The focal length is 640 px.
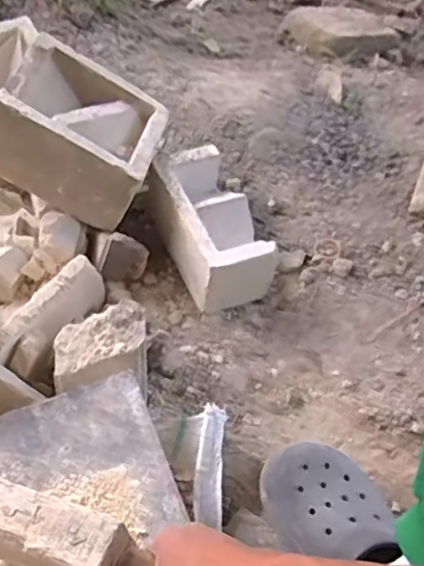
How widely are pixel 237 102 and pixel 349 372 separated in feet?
1.623

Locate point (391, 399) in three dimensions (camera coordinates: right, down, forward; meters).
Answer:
(0.225, 0.148, 0.787)

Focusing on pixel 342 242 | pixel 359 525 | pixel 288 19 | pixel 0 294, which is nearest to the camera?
pixel 359 525

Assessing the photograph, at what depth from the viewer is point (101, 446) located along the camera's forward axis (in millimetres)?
647

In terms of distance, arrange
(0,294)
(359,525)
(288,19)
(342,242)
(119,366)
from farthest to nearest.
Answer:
(288,19)
(342,242)
(0,294)
(119,366)
(359,525)

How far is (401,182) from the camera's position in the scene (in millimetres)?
1013

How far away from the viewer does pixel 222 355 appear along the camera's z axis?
0.824 metres

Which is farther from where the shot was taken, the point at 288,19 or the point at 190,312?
the point at 288,19

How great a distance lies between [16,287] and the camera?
0.800 m

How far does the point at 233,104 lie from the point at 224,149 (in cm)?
9.6

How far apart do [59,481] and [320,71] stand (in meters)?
0.895

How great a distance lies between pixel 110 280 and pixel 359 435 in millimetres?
381

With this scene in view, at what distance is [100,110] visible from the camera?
86.0cm

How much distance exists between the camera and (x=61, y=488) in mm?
619

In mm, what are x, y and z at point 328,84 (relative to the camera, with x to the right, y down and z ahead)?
(203, -337, 1182)

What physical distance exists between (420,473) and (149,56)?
0.895m

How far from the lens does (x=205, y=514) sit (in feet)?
2.149

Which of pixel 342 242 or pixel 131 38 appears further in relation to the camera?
pixel 131 38

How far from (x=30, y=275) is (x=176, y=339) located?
20.2 centimetres

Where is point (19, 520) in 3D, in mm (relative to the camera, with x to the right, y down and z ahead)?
(-156, 192, 490)

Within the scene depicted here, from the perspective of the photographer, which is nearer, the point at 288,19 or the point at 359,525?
the point at 359,525

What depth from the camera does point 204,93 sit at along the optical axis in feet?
3.607

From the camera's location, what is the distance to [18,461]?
2.099 ft
